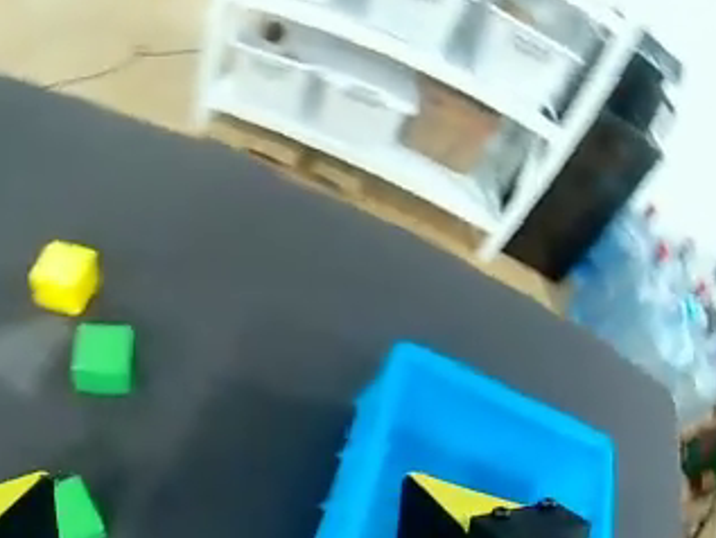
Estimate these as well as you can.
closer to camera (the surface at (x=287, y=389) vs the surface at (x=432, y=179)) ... surface at (x=287, y=389)
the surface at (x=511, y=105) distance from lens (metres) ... 1.30
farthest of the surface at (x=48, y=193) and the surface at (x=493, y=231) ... surface at (x=493, y=231)
